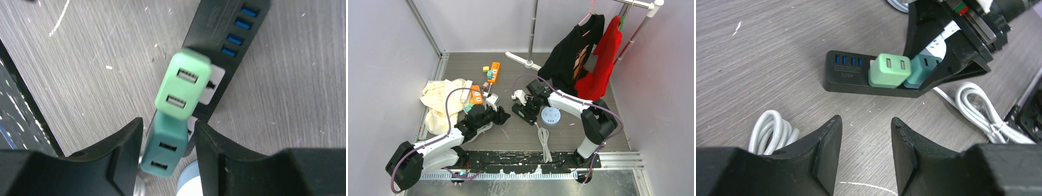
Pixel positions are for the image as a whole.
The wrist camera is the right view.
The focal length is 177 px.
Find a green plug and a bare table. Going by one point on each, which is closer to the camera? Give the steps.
Green plug: pixel (890, 71), depth ≈ 19.9 cm
Bare table: pixel (757, 49), depth ≈ 23.7 cm
Depths: 19.9 < 23.7
Closer to the camera: green plug
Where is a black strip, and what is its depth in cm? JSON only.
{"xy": [851, 82], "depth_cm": 22.9}
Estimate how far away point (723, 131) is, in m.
0.198
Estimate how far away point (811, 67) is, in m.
0.253
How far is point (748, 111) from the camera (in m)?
0.212
